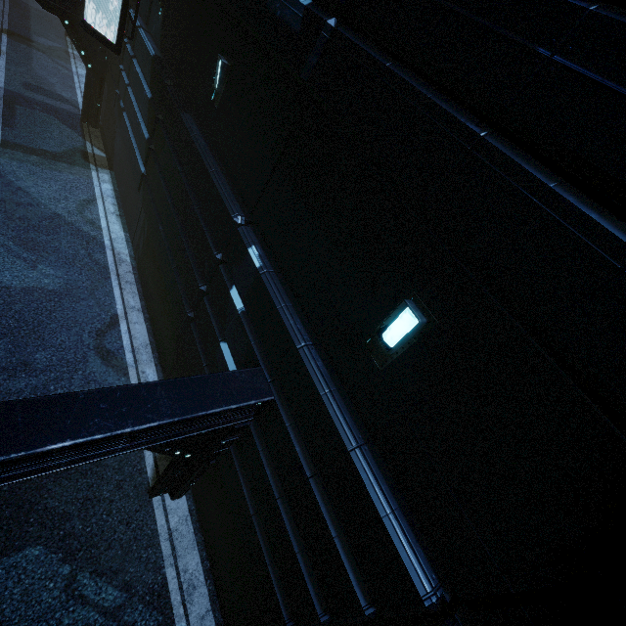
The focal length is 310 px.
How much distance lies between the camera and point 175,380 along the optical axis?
415 centimetres

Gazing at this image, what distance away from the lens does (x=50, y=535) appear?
19.8 ft

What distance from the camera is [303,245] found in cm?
471

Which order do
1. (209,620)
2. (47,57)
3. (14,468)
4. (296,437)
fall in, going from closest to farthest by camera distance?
(14,468)
(296,437)
(209,620)
(47,57)

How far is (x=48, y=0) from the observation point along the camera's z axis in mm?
12117

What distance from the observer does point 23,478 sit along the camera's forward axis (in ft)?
10.7

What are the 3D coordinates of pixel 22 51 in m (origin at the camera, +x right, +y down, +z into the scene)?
(-15.75, -14.16, 16.94)

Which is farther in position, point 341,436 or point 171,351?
point 171,351

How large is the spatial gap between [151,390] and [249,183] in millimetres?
3980

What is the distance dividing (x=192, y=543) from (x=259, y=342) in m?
5.39

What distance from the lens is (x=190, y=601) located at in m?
6.50

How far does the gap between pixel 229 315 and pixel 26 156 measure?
12862 mm

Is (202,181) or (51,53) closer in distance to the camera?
(202,181)

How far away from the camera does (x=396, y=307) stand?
334 cm

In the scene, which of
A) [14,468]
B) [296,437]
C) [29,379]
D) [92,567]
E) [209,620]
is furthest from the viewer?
[29,379]

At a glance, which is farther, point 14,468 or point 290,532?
point 290,532

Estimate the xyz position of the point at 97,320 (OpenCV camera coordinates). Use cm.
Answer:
(-645, 22, 937)

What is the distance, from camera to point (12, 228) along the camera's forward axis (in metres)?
9.83

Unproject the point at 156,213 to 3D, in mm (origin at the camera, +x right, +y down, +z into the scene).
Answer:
(-4595, -2924, 9219)

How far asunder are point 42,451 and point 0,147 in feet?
48.3

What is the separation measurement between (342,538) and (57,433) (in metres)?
3.45

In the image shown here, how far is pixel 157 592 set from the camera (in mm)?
6332

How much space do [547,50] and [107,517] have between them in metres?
9.80
